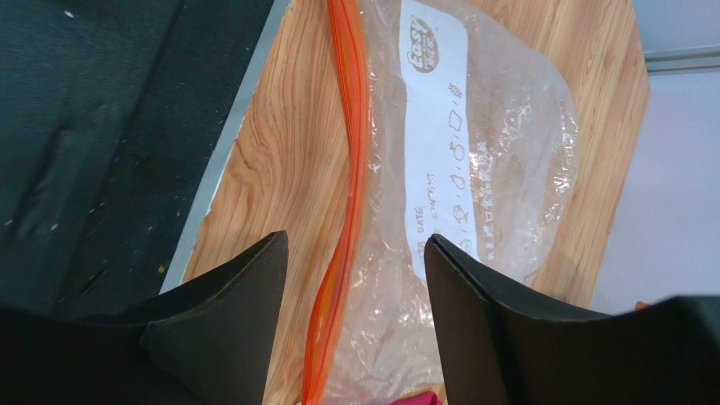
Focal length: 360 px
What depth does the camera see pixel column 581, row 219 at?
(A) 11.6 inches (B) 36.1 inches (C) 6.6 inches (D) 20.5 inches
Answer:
(D)
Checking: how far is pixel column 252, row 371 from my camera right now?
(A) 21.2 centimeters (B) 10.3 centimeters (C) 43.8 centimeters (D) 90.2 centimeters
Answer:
(B)
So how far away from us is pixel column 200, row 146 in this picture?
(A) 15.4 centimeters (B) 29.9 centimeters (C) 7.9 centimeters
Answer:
(A)
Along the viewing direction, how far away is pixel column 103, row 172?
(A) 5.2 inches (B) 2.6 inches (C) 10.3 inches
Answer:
(A)
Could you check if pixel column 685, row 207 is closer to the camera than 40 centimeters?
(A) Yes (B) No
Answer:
(B)
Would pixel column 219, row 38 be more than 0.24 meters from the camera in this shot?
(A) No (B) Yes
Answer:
(A)
